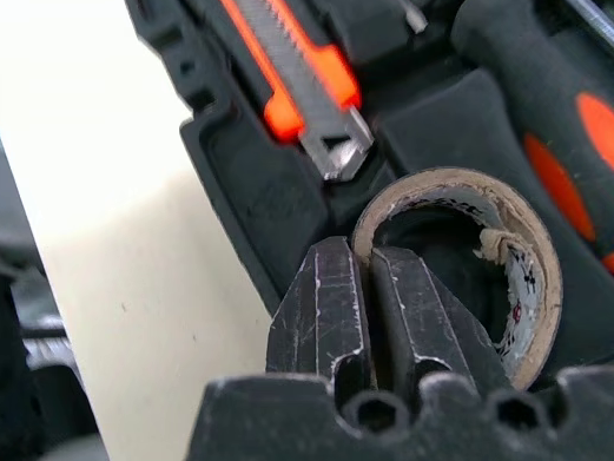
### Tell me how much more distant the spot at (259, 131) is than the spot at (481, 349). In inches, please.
2.5 inches

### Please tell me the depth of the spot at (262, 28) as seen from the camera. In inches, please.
5.6 inches

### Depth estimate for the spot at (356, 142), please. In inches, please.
5.0 inches

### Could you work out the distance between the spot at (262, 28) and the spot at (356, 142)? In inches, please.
1.9 inches

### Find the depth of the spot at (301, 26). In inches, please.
5.6 inches

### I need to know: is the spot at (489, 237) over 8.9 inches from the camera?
no

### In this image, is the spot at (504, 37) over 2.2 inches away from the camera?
yes

